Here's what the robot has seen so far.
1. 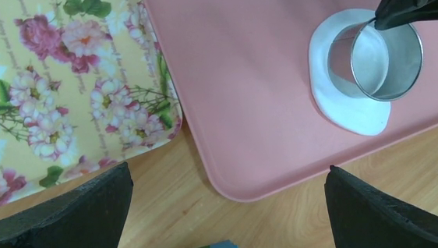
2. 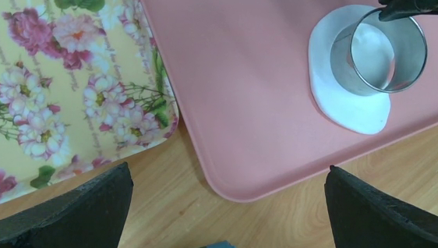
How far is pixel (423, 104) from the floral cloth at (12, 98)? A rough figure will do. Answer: Straight line: 36 centimeters.
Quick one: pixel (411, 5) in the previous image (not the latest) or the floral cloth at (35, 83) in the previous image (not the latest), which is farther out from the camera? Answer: Probably the floral cloth at (35, 83) in the previous image (not the latest).
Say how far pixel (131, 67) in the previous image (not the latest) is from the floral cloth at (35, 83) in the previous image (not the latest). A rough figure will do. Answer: Estimated: 8 centimeters.
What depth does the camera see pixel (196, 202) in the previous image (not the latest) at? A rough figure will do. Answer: Depth: 29 centimeters.
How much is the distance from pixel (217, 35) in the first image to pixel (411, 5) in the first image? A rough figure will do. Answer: Approximately 15 centimeters.
